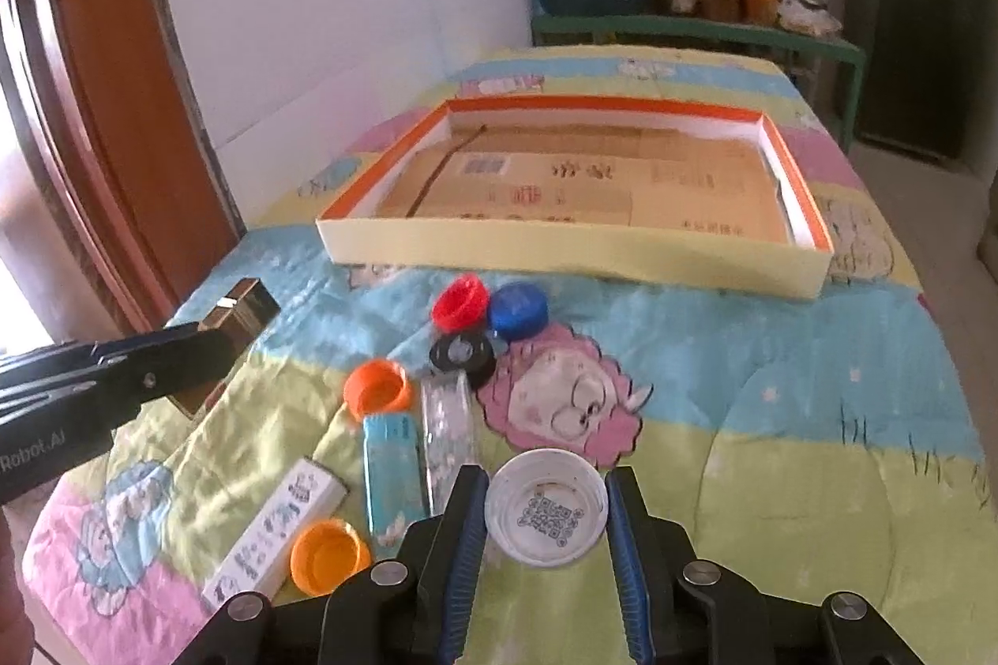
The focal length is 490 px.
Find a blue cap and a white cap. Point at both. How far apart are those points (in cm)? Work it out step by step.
Blue cap: at (517, 306), depth ≈ 23.1 cm
White cap: at (548, 498), depth ≈ 12.2 cm
Difference across the image ≈ 6.1 cm
Depth difference = 23.1 - 12.2 = 10.9 cm
Straight-line distance = sqrt(difference across the image^2 + depth difference^2) = sqrt(6.1^2 + 10.9^2) = 12.5 cm
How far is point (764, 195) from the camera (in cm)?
31.0
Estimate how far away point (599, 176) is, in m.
0.329
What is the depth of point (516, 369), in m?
0.220
